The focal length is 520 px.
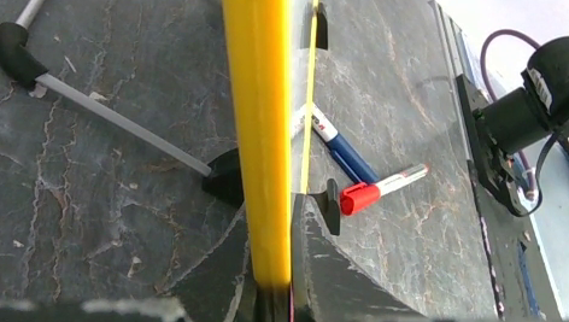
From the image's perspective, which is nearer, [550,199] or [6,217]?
[6,217]

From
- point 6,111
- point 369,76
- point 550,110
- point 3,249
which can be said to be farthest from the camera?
point 550,110

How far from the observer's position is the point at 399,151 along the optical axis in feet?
1.377

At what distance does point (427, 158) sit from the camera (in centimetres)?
45.6

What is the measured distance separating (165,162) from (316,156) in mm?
118

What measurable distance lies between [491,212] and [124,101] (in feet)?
1.291

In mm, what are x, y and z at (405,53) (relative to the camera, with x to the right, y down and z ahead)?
(132, -117, 566)

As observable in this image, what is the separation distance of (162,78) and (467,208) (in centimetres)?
32.0

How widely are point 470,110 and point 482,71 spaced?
0.166m

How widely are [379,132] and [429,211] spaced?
7.3cm

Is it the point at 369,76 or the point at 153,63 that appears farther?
the point at 369,76

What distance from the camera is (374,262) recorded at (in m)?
0.312

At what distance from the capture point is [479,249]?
1.444ft

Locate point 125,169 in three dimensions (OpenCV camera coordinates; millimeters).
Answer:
(-64, 3, 211)

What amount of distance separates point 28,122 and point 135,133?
4.5 centimetres

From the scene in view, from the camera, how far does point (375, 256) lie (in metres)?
0.317

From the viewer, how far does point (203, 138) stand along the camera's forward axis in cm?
25.6

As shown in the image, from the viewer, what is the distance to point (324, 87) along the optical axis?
38.1 cm

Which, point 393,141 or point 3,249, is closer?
point 3,249

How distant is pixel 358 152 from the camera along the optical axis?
1.208 ft

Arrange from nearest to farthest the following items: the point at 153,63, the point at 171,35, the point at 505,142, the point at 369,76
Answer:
the point at 153,63
the point at 171,35
the point at 369,76
the point at 505,142

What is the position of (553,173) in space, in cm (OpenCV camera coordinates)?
(41.4, 1.8, 80.3)

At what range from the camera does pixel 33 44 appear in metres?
0.208
